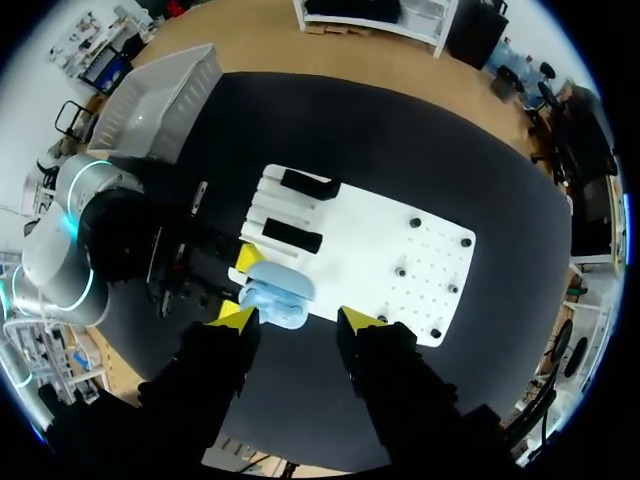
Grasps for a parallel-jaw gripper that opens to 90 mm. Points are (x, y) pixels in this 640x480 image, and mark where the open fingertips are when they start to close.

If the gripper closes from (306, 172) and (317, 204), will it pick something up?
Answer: No

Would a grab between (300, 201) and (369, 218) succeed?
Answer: No

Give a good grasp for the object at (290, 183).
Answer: [[305, 204], [317, 172]]

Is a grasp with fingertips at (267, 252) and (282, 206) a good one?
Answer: Yes

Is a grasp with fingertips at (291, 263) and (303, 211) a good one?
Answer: Yes

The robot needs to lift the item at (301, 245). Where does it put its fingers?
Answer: [[288, 254], [300, 219]]

